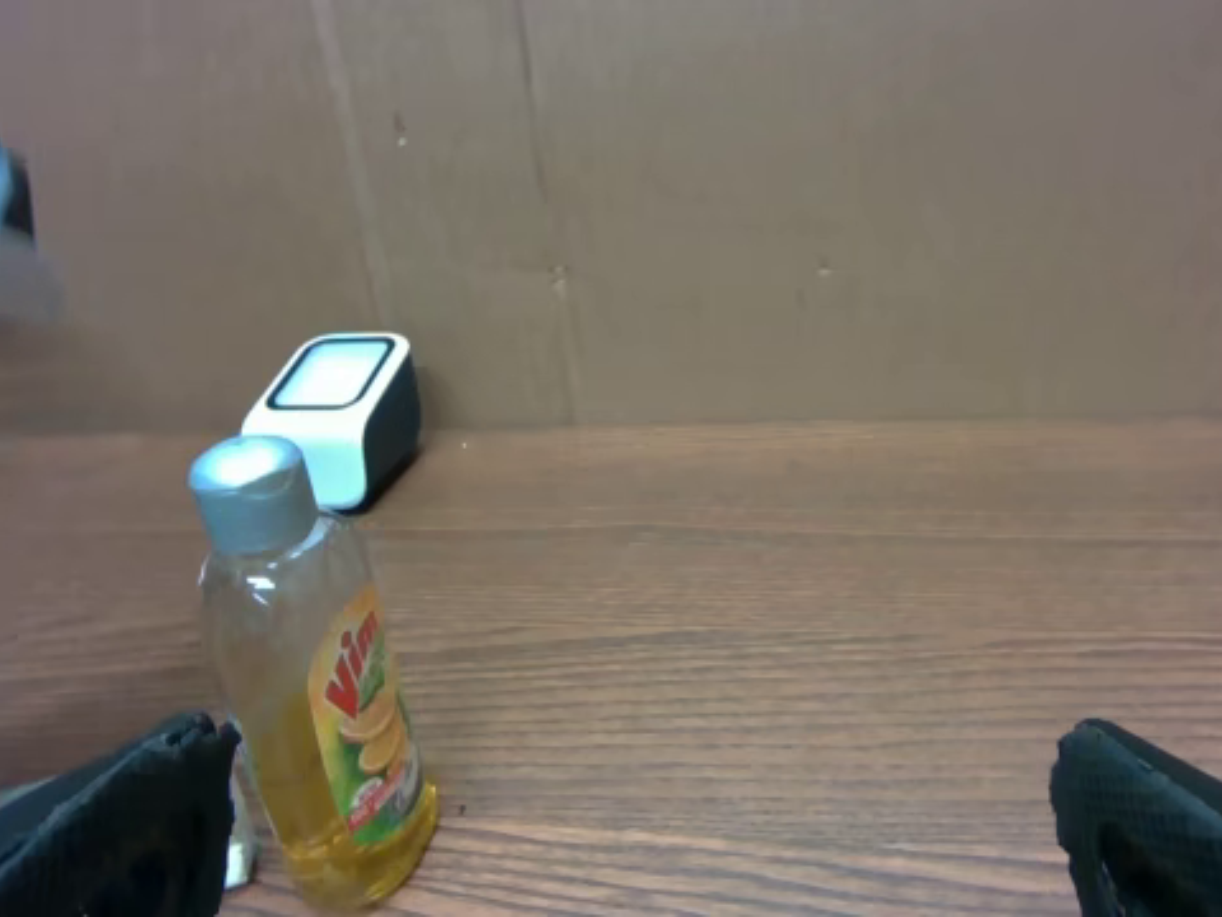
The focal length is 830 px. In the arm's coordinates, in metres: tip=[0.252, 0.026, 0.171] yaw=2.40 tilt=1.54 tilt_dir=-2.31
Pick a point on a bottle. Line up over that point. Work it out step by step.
Bottle: at (294, 610)
Going straight down, the gripper lands: below the image
Offset right in the image ≈ -0.116 m
Offset up in the image ≈ 0.130 m
Image right, in the arm's axes = (cos(yaw), sin(yaw)) = (cos(2.40), sin(2.40)) = (-0.737, 0.675)
Image up, in the arm's axes = (-sin(yaw), cos(yaw)) = (-0.675, -0.737)
Move = offset right * image right + offset up * image up = -0.116 * (-0.737, 0.675) + 0.130 * (-0.675, -0.737) = (-0.002, -0.174) m
Target = tip + move = (0.252, 0.026) + (-0.002, -0.174) = (0.250, -0.148) m
Length of the move = sqrt((-0.002)^2 + (-0.174)^2) = 0.174 m
Lined up before moving (within 0.02 m)? 0.174 >= 0.02, so no
